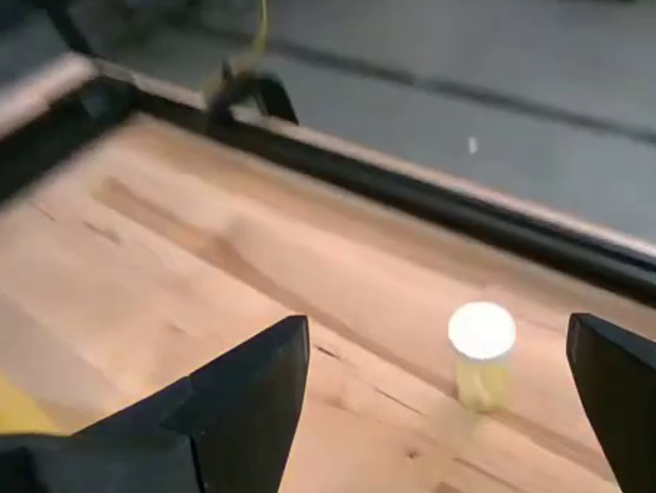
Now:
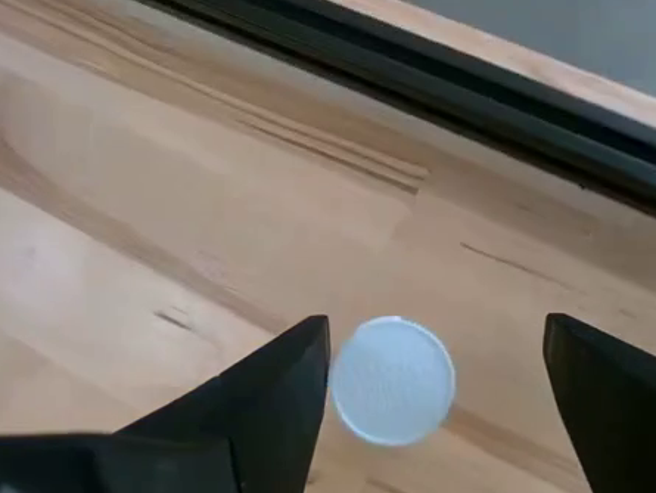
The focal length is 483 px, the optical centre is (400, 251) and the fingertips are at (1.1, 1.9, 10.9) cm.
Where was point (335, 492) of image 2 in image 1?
[427, 466]
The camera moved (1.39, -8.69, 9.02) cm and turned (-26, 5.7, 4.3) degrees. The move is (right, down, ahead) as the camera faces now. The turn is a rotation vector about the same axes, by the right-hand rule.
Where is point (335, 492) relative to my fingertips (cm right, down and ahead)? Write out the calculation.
In image 1: (427, 466)
Lens distortion: small
With the camera's turn undone = (427, 466) rotated by (26, -5.7, -4.3) degrees = (385, 233)
Disparity in y = 233 - 492 = -259 px
Pixels from centre = 233 - 251 = -18 px
Depth = (focal length * move down - pixels from centre * move ahead) / disparity = (483 * (-8.69) - (-18) * 9.02) / (-259) = (-4197.27 - (-162.36)) / (-259) = -4034.91 / (-259) = 15.6 cm
Right of the camera = (x - centre x) * depth / focal length = (335 - 400) * 15.6 / 483 = -2.1 cm
Down from the camera = (y - centre y) * depth / focal length = (492 - 251) * 15.6 / 483 = 7.8 cm
From the fingertips = (right, down, depth) - fingertips = (-2.1, 7.8, 15.6) - (1.1, 1.9, 10.9) = (-3.2, 5.9, 4.7) cm
Would closing now pinch that exact spot? no
